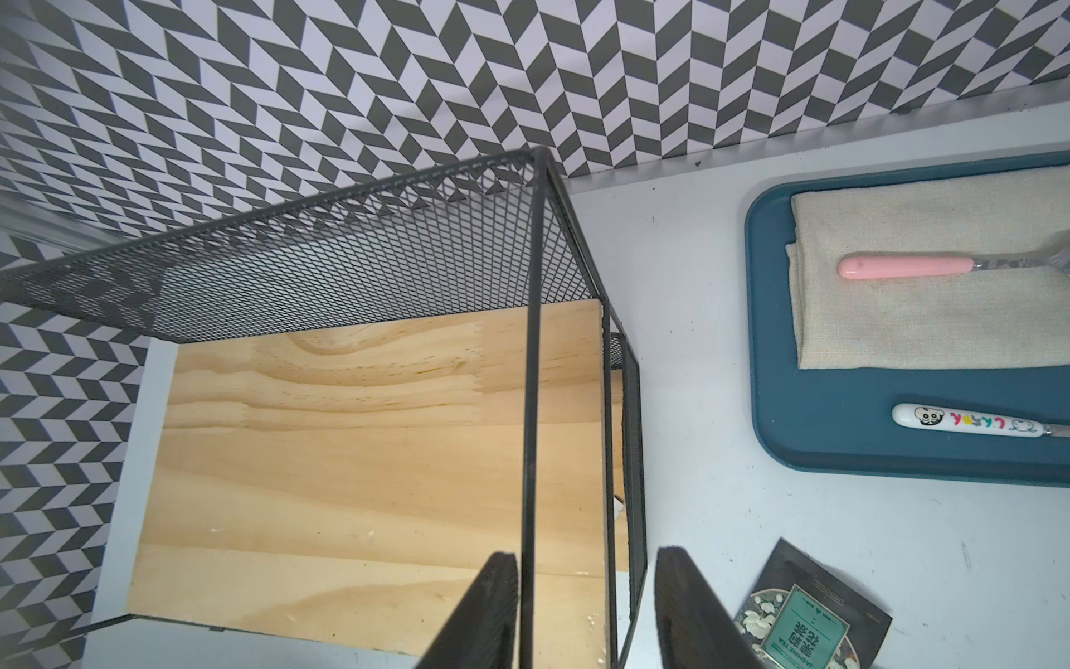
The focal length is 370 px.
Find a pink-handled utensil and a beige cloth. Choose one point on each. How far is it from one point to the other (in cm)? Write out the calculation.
Pink-handled utensil: pixel (860, 266), depth ~ 30.4 cm
Beige cloth: pixel (978, 319), depth ~ 28.3 cm
Gap across the image ~ 8.4 cm
Depth gap = 30.4 - 28.3 = 2.1 cm
Distance = sqrt(gap across the image**2 + depth gap**2) = sqrt(8.4**2 + 2.1**2) = 8.7 cm
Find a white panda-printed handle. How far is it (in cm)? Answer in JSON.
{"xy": [919, 416], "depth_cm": 27.3}
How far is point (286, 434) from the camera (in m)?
0.22
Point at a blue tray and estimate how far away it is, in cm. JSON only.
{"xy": [822, 412], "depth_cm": 30.0}
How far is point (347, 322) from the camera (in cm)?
24.1
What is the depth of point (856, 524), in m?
0.28
